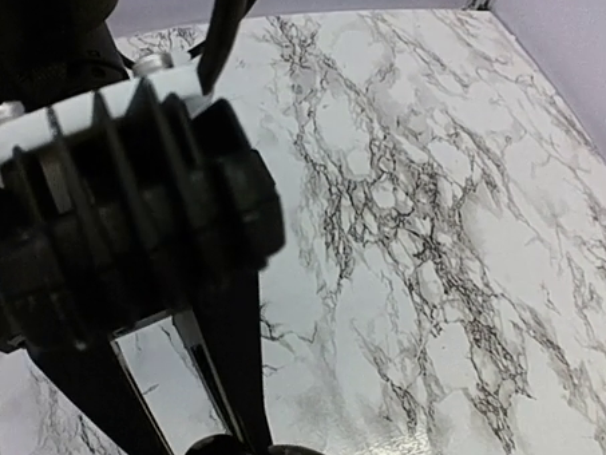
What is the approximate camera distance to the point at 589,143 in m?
0.523

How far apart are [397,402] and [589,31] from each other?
53.8 cm

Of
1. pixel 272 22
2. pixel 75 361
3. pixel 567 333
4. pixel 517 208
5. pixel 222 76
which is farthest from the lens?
pixel 272 22

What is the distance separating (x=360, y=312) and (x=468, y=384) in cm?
10.9

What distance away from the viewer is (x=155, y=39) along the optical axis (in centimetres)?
49.9

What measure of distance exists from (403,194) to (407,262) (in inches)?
2.81

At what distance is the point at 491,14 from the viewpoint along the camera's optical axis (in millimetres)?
642

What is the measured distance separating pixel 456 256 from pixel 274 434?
0.732ft

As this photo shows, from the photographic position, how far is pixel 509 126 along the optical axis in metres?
0.508

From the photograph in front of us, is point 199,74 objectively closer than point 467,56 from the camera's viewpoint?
Yes

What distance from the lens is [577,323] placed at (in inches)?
15.33

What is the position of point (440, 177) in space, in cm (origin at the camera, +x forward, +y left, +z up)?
(44.8, -13.8, 5.0)

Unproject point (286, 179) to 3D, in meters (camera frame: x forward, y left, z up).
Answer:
(0.419, 0.014, 0.043)

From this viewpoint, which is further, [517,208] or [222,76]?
[222,76]

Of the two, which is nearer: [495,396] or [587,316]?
[495,396]

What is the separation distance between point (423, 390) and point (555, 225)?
24.1cm

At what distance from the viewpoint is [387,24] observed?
0.572 meters

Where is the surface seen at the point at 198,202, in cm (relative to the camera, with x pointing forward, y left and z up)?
(4.6, 1.0, 0.3)

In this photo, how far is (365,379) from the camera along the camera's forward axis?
338 millimetres

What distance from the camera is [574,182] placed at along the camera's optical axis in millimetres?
481

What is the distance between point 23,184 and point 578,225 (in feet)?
1.724

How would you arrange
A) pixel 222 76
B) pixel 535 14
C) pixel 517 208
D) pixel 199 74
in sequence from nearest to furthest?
pixel 199 74, pixel 517 208, pixel 222 76, pixel 535 14

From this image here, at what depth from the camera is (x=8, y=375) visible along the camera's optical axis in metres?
0.293
